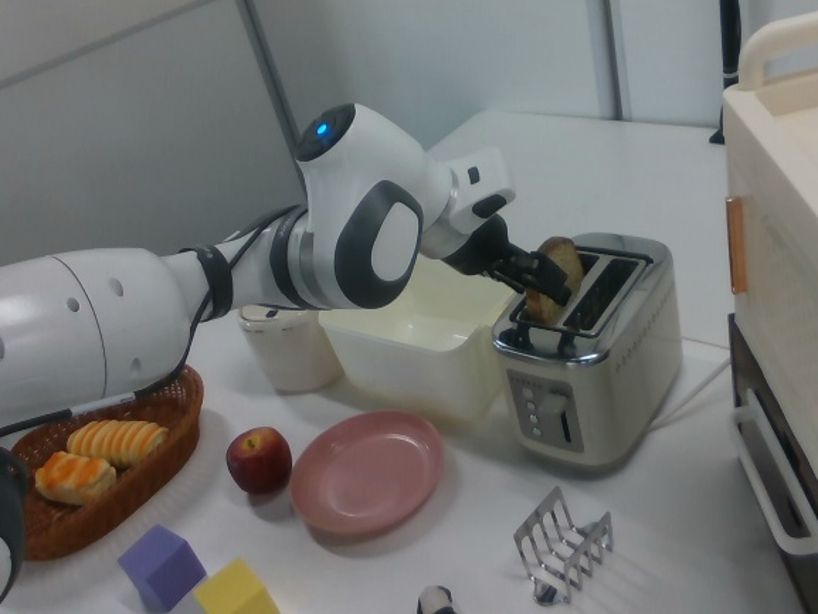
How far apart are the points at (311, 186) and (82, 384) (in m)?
0.27
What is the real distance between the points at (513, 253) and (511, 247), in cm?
0.7
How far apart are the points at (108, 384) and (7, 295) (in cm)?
8.6
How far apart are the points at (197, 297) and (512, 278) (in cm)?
33.3
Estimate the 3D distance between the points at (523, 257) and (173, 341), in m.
0.40
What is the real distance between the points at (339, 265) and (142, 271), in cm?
17.9
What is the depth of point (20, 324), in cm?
53.1
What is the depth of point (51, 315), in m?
0.54
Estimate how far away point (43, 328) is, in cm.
53.8
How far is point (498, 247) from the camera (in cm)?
87.4
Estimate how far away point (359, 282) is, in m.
0.73
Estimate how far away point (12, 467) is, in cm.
52.0
